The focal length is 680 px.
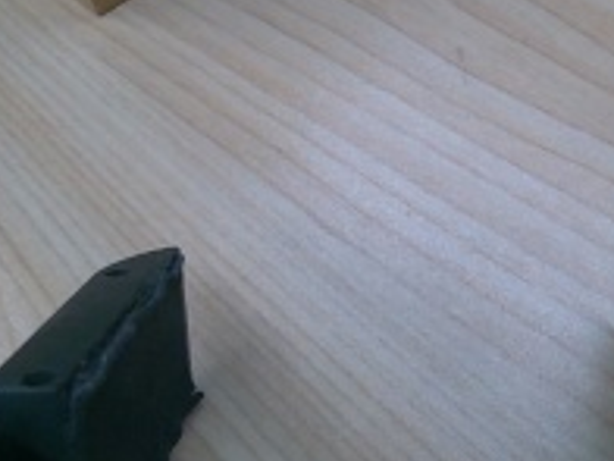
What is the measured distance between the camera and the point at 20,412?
0.198ft

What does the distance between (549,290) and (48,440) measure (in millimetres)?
78

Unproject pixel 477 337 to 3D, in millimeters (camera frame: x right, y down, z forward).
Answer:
(27, 17, 105)

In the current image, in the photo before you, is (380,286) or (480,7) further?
(480,7)

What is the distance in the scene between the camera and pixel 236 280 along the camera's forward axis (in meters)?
0.11

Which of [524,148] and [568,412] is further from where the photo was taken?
[524,148]

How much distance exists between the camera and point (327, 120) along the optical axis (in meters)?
0.13

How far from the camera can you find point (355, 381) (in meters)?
0.10

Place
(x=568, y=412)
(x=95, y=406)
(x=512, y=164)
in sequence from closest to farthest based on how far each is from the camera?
(x=95, y=406) → (x=568, y=412) → (x=512, y=164)

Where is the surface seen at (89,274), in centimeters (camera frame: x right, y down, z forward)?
(-3.6, 0.7, 11.6)

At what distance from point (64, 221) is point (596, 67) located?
0.342 ft

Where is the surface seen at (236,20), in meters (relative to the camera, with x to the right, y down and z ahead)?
(-0.014, -0.044, 0.145)

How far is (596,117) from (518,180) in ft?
0.07

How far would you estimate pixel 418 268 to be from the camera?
11.2 cm

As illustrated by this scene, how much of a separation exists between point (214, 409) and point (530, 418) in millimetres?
47

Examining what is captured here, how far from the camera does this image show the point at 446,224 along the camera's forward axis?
0.12 meters

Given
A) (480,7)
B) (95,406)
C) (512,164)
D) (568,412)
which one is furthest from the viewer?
(480,7)

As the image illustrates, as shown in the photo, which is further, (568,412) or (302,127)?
(302,127)

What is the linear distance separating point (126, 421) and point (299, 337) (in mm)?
41

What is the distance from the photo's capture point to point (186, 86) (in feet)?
0.45

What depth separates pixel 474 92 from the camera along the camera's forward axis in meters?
0.13

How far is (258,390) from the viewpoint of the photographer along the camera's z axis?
0.10 m
